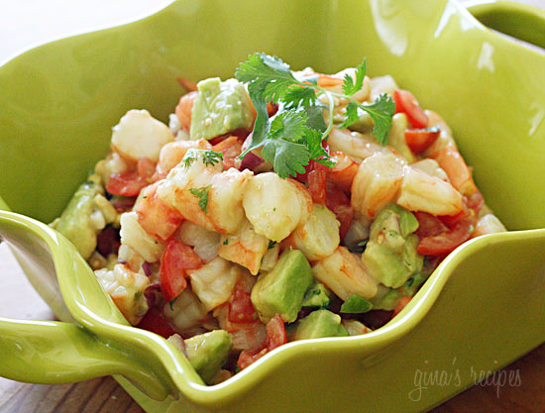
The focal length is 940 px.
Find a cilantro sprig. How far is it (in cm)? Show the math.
Position in the image: (300, 113)
Edges: (255, 105), (389, 127)
Apparent size = √((389 - 255)² + (127 - 105)²) = 136 px
Physical size ≈ 4.7 cm
Distance from the camera = focal length · physical size / apparent size = 940 · 4.7 / 136 = 32.5 cm
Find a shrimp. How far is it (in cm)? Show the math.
Position in the image: (275, 205)
Edges: (246, 190), (306, 219)
Apparent size = √((306 - 246)² + (219 - 190)²) = 67 px
Physical size ≈ 2.1 cm
Distance from the camera = focal length · physical size / apparent size = 940 · 2.1 / 67 = 29.5 cm
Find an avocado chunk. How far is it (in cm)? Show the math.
Position in the image: (392, 247)
Edges: (390, 286), (394, 204)
Apparent size = √((394 - 390)² + (286 - 204)²) = 82 px
Physical size ≈ 2.7 cm
Distance from the camera = focal length · physical size / apparent size = 940 · 2.7 / 82 = 31.0 cm
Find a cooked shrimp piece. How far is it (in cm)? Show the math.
Position in the image: (206, 193)
Edges: (166, 177), (243, 210)
Apparent size = √((243 - 166)² + (210 - 177)²) = 84 px
Physical size ≈ 2.7 cm
Distance from the camera = focal length · physical size / apparent size = 940 · 2.7 / 84 = 30.2 cm
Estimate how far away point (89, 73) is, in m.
0.379
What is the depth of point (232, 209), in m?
0.302
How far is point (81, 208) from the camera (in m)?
0.354
